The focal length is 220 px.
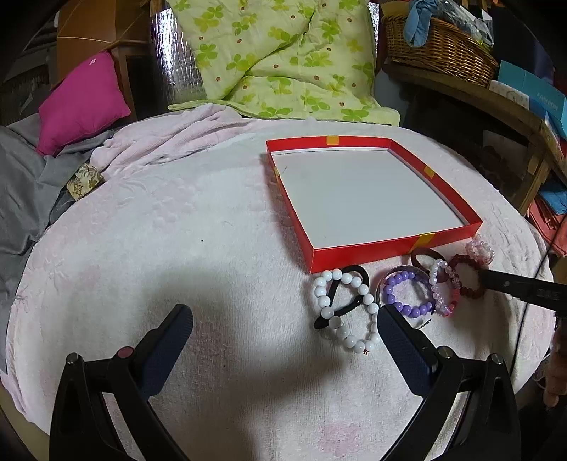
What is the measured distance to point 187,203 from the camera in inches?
11.10

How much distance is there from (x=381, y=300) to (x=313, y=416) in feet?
0.371

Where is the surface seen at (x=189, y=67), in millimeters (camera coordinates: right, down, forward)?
(-405, -757, 643)

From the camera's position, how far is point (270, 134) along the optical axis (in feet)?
1.562

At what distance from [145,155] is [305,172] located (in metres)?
0.420

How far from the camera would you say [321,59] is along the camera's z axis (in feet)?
2.061

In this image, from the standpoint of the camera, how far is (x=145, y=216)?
0.266 metres

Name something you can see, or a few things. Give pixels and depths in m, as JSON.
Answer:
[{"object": "red tray", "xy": [358, 254], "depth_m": 0.183}, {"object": "pink cloth", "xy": [177, 248], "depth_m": 0.225}]

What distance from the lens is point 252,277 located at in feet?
0.653

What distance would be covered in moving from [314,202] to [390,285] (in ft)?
0.446

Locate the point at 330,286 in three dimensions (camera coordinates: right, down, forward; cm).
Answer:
(4.2, 3.8, 18.8)

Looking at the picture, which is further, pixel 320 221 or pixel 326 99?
pixel 326 99

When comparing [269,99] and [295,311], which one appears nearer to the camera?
[295,311]

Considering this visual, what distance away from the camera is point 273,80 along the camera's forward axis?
25.45 inches

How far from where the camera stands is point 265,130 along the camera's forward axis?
1.663 ft

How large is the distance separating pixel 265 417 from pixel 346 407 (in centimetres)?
5.8

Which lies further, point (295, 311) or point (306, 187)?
point (306, 187)

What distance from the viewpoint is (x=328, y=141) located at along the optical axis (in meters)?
0.374
